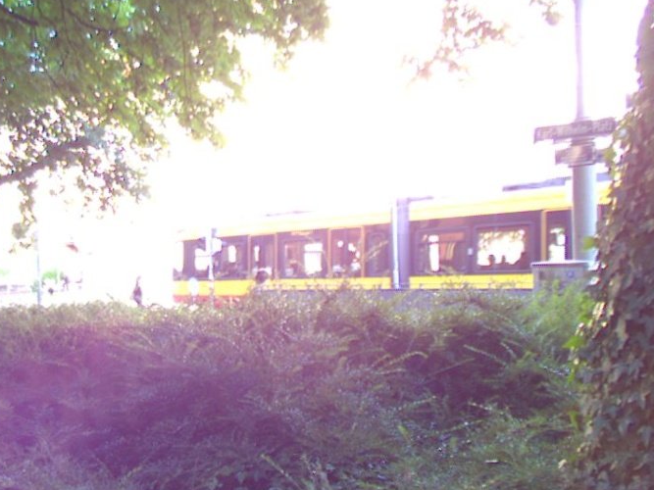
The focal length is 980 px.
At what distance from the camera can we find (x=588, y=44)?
12.4 metres

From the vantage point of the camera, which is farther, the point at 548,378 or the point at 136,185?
the point at 136,185

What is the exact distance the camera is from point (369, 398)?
538 centimetres

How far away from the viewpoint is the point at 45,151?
2012cm

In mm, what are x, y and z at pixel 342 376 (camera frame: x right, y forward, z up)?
(76, 5836, -752)

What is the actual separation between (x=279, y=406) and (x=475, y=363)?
94.2 inches

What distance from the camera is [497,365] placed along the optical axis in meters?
6.66

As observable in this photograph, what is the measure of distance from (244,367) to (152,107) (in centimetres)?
1272

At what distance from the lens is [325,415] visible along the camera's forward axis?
4928mm

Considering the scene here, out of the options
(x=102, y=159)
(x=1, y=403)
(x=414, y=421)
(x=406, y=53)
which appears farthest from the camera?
(x=102, y=159)

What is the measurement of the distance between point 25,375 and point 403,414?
233 centimetres

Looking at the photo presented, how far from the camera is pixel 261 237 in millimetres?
34392

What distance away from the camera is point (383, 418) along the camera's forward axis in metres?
5.21

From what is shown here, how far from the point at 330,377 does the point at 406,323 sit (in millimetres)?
1300

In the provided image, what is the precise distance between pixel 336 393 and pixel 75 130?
55.1 feet

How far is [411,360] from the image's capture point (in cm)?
582

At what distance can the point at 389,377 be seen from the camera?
5674 mm

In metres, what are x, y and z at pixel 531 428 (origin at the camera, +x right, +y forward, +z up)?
(0.99, 5.17, -0.90)

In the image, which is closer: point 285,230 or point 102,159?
point 102,159

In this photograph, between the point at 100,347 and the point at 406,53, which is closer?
the point at 100,347

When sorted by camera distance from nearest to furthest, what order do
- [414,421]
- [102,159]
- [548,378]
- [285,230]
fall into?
[414,421], [548,378], [102,159], [285,230]

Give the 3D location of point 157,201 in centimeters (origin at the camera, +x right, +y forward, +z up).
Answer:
(-422, 2402, 105)

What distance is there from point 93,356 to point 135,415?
483mm
